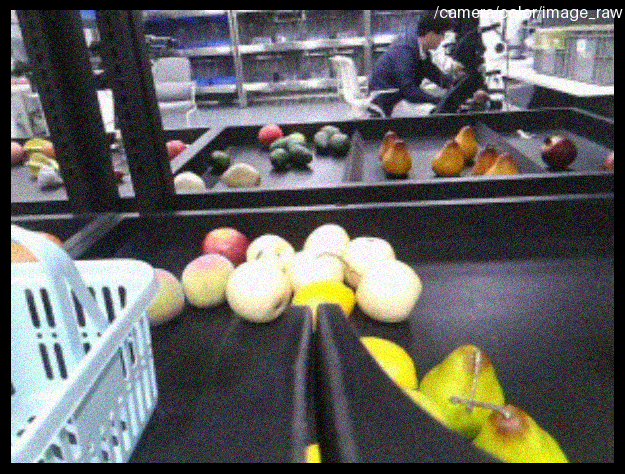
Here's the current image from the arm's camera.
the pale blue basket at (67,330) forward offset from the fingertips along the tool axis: 18 centimeters
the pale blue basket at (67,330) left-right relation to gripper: Left
